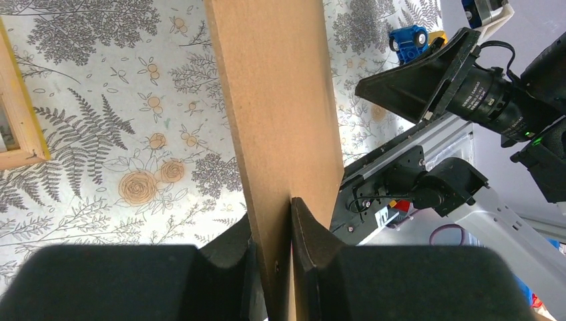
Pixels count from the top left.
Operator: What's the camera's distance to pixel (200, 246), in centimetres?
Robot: 37.3 centimetres
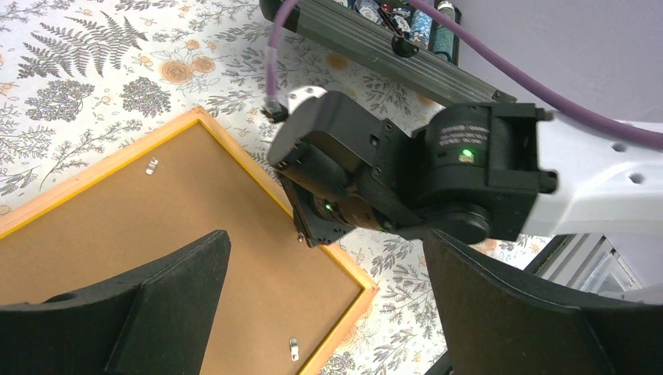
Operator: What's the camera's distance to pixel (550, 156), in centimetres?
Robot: 17.9 centimetres
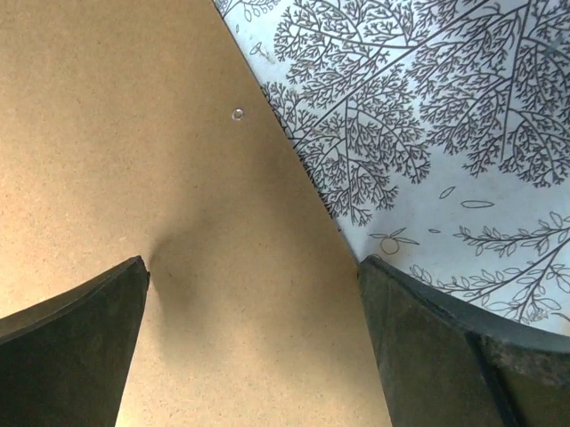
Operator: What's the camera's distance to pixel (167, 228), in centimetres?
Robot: 17.3 centimetres
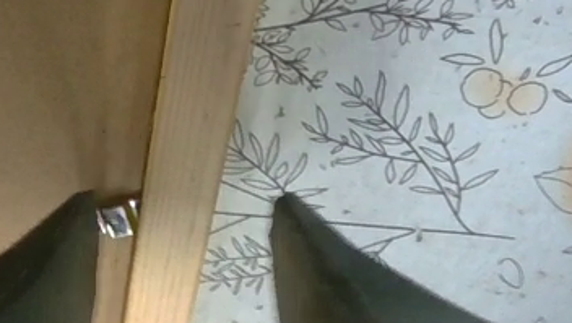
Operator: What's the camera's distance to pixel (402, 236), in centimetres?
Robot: 17.6 centimetres
